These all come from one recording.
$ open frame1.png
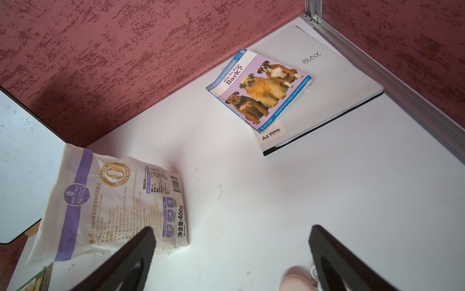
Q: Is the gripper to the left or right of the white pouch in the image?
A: right
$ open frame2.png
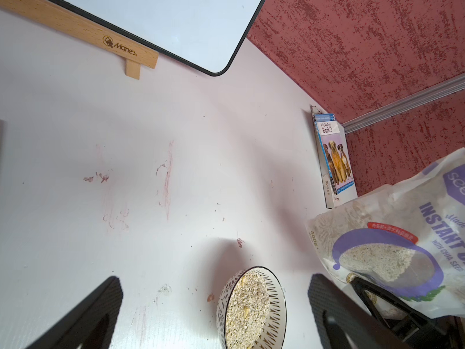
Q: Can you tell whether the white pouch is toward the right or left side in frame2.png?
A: right
